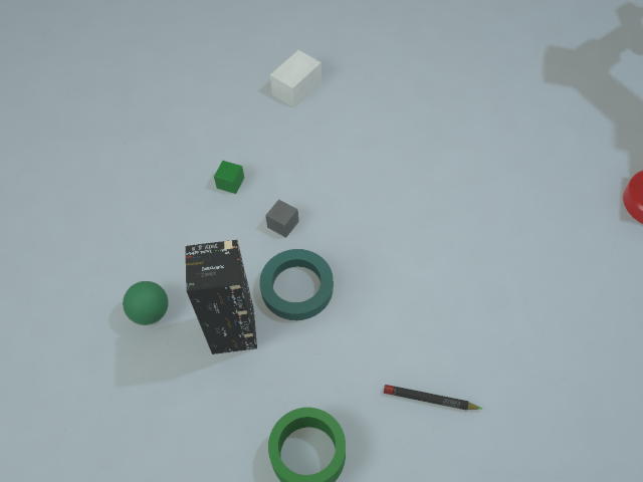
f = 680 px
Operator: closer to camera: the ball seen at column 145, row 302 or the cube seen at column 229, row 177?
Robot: the ball
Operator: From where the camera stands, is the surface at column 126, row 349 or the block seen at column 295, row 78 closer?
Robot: the surface at column 126, row 349
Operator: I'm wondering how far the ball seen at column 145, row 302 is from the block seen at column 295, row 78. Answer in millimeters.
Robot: around 504 mm
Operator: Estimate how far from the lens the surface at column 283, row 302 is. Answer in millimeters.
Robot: around 1036 mm
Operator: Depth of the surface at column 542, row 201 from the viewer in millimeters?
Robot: around 1153 mm
